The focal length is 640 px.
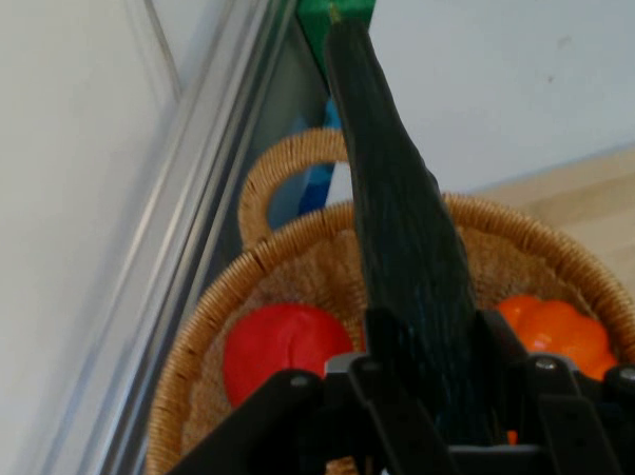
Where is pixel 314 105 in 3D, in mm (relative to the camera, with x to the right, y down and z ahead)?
(-4, -178, 858)

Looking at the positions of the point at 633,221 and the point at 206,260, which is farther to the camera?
the point at 206,260

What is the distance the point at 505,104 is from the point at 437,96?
5.7 centimetres

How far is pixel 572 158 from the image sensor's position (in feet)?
1.53

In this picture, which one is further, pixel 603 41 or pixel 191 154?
pixel 191 154

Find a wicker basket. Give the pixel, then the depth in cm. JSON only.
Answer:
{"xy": [205, 342], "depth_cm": 41.9}

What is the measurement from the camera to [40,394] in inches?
18.73

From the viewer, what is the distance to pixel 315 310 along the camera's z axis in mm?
403

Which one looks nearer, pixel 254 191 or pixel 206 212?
pixel 254 191

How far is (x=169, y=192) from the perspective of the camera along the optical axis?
56.7cm

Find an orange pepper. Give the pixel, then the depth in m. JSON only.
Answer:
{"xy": [553, 332], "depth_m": 0.313}

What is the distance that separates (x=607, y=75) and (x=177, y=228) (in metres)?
0.36

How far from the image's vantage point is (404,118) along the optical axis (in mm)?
533

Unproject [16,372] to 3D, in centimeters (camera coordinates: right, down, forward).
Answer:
(-21.3, 9.6, 45.6)

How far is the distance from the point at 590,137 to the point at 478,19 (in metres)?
0.16

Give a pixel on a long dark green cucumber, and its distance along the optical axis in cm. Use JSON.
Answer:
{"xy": [405, 216], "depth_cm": 17.9}

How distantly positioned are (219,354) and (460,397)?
290 millimetres

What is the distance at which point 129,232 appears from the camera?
1.824 feet

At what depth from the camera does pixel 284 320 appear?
1.290 ft

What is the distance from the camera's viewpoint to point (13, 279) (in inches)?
17.74

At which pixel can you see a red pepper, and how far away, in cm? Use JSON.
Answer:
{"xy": [278, 347], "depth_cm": 38.4}
